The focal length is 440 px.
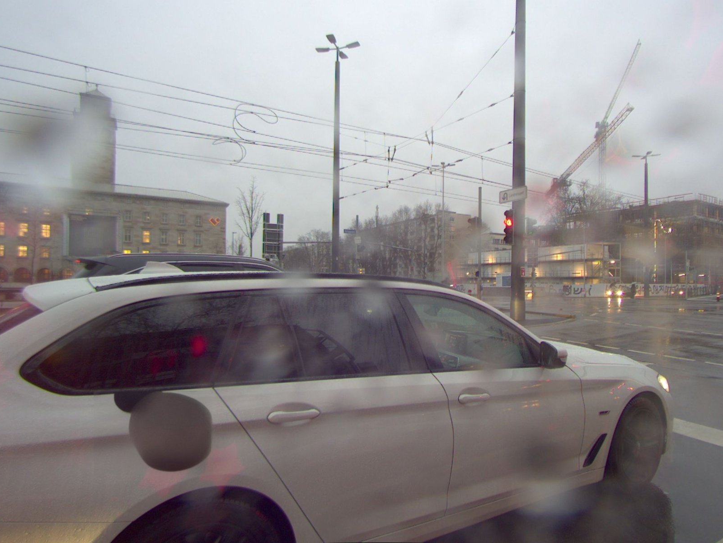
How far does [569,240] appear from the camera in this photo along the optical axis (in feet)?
247

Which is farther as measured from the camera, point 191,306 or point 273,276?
point 273,276

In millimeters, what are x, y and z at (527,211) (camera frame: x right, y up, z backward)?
(5423, 1861, -14278)

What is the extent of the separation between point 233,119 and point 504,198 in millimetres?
13857

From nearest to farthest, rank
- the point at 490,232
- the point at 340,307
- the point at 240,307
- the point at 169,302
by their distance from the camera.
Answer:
1. the point at 169,302
2. the point at 240,307
3. the point at 340,307
4. the point at 490,232

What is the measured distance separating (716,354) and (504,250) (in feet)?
24.0

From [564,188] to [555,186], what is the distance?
0.95 ft

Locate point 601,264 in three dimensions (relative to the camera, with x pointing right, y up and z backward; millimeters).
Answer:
(40562, 1186, -73375)

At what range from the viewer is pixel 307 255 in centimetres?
232

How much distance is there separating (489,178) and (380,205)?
9.28 m

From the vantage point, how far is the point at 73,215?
47.4 m

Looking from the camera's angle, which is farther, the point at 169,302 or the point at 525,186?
the point at 525,186

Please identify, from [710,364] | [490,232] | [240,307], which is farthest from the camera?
[490,232]

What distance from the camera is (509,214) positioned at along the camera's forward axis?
14.7 meters

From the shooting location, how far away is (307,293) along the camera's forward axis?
7.29 ft

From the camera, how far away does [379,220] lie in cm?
2345

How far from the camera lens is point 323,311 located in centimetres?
224

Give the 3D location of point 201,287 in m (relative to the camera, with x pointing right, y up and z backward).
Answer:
(-0.69, -0.06, -1.96)

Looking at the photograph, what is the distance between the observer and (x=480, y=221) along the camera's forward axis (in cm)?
1506

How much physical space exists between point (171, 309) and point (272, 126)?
2.92 ft

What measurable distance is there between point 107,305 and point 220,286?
434mm

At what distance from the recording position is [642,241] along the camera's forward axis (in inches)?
1785

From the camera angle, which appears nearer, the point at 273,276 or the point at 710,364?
the point at 273,276
